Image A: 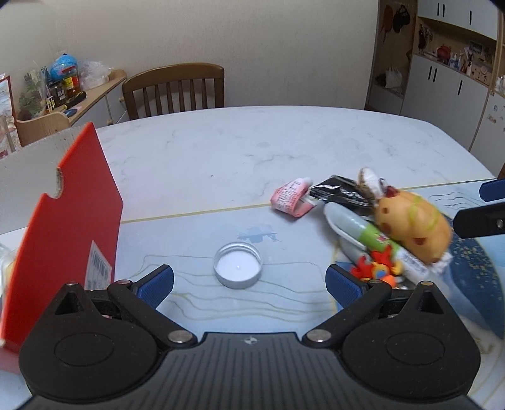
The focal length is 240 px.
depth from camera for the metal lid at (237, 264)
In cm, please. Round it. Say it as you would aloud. Twenty centimetres.
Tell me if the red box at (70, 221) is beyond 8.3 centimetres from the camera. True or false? True.
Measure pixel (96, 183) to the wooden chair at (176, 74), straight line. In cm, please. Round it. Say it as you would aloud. Eighty-nine centimetres.
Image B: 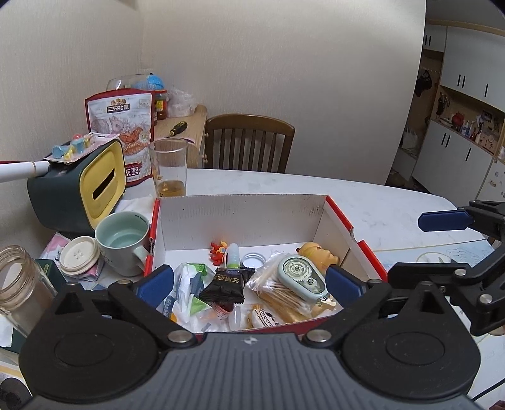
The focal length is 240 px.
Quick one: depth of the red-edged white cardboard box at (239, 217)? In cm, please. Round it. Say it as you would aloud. Thirty-eight centimetres.
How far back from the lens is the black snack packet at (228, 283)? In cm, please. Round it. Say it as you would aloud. Twenty-eight centimetres.
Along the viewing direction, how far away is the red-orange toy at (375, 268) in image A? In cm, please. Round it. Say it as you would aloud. Sixteen centimetres.
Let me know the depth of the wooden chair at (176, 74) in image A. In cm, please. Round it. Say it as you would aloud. Eighty-six centimetres.
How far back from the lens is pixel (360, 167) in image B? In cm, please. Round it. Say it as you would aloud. One hundred forty-three centimetres.
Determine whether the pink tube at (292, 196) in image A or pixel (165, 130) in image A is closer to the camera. The pink tube at (292, 196) in image A.
